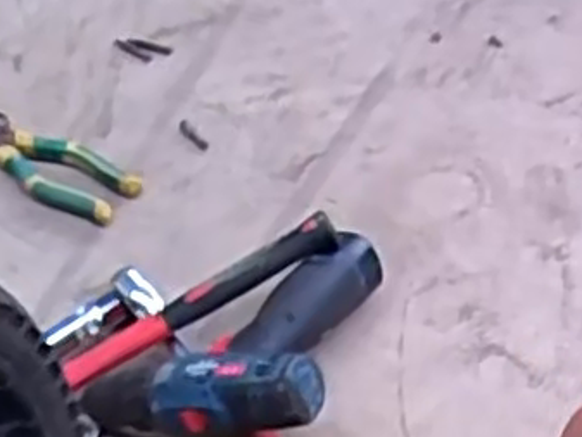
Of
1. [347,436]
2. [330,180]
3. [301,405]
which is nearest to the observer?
[301,405]

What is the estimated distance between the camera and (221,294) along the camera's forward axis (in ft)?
2.60

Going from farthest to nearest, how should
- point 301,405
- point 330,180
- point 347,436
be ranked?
point 330,180 > point 347,436 > point 301,405

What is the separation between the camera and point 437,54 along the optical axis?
100.3 centimetres

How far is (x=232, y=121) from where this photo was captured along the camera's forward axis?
97.8cm

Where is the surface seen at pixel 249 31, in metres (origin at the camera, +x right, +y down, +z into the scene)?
(-0.039, -0.176, 1.054)

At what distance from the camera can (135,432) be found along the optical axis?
2.546 ft

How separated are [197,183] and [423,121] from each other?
0.20m

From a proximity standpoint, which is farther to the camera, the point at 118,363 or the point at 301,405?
the point at 118,363

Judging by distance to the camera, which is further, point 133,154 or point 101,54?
point 101,54

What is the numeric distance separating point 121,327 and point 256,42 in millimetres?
338

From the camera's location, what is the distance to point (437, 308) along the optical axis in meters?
0.81

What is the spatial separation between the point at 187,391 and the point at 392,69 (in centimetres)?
41.2

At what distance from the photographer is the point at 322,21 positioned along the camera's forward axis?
1056 millimetres

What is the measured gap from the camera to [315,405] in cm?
68.3

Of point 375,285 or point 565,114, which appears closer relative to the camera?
point 375,285

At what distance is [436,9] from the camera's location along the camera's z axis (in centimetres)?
104.7

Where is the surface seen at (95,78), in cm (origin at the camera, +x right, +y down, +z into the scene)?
(-18.2, -13.0, 104.6)

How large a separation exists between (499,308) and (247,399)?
0.730ft

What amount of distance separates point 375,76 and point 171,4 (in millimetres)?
225

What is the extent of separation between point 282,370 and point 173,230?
9.72 inches

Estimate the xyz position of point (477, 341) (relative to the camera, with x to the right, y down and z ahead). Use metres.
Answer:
(0.135, 0.089, 0.792)

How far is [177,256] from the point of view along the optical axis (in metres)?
0.88
